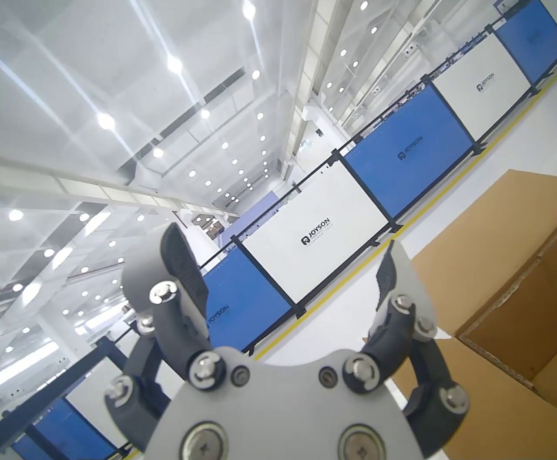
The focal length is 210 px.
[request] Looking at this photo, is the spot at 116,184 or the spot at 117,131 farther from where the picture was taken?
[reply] the spot at 116,184
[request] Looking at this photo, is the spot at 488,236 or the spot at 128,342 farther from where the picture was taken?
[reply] the spot at 128,342
